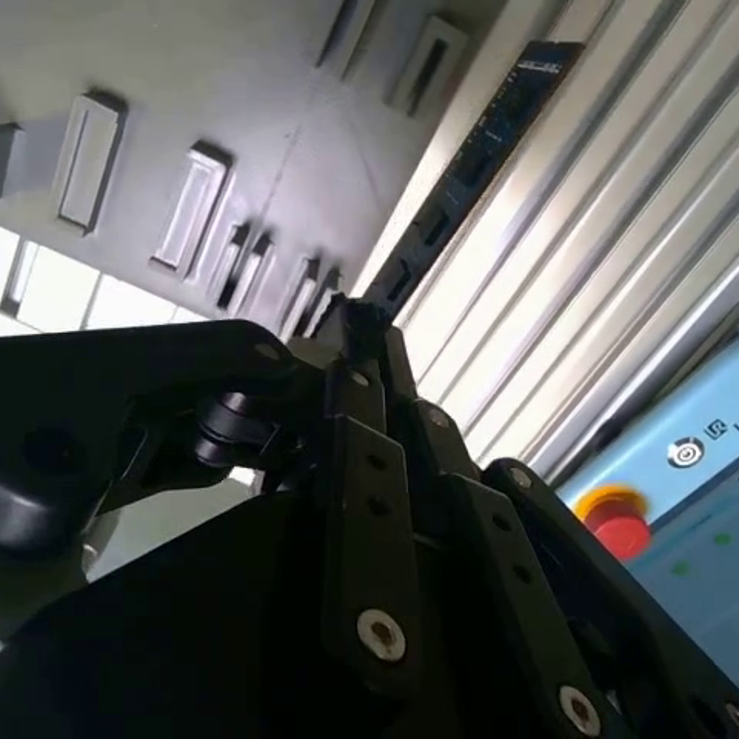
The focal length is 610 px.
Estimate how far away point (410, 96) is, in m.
0.249
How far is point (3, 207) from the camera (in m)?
0.274
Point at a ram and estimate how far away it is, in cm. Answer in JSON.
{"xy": [461, 171], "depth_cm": 14.2}
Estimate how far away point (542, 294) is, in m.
0.294
